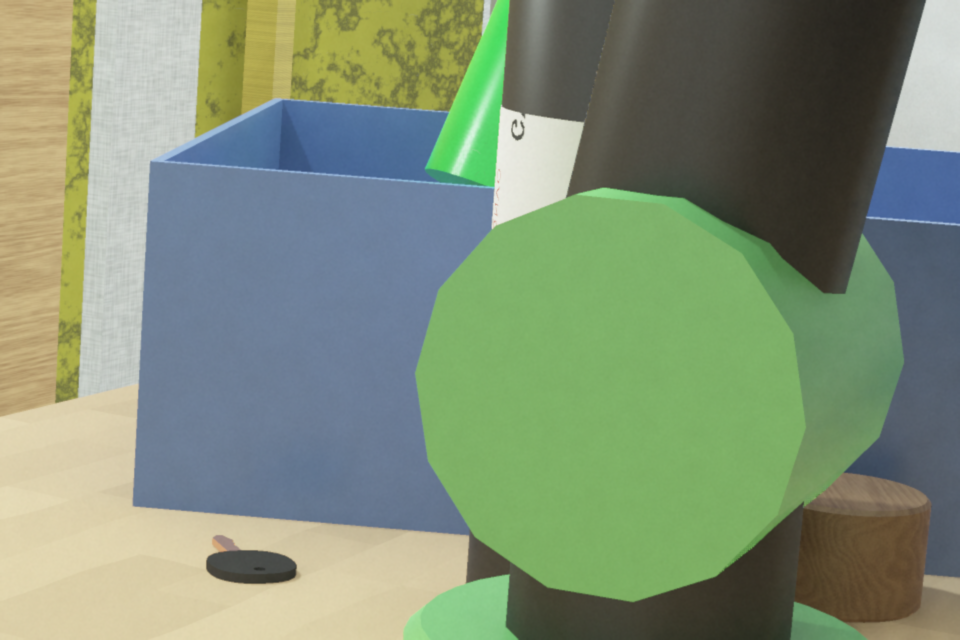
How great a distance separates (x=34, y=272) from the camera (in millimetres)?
1507

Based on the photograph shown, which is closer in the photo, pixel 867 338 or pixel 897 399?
pixel 867 338

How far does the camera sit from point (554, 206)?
548mm

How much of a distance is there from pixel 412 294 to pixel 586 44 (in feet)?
0.559

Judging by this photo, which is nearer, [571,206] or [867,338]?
[571,206]

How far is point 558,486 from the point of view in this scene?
21.92 inches

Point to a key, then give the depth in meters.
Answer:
(248,564), 0.760 meters

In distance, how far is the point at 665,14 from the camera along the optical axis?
0.552m

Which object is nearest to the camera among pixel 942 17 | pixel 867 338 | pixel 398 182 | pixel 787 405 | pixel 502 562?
pixel 787 405

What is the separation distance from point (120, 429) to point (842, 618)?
0.325 metres

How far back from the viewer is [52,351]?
5.038ft

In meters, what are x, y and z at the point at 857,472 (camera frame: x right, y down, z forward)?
(0.128, 0.052, 0.817)

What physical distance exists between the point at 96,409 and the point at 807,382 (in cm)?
50.3

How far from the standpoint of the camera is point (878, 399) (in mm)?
609

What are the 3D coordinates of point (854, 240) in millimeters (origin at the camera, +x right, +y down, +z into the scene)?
(89, -19, 575)

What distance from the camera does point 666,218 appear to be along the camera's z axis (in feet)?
1.767

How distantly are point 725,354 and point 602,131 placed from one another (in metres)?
0.065

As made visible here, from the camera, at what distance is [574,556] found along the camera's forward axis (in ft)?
1.829
